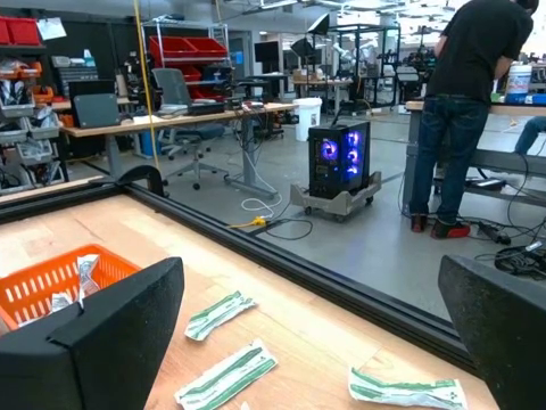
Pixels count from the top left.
### Picture the gripper moving 10 centimeters forward the way it points: would its fingertips end up short of the strip at 243,368? Yes or no?
yes

### Taking the orange tray at 18,292 as the starting point, is the strip at 243,368 up or down in the frame?
down

### State which way the orange tray at 18,292 must move sideways for it to be horizontally centred in the photo.
right

### Which horizontal direction, as seen in the wrist camera image, should the strip at 243,368 be moved so it's aligned with the gripper?
right

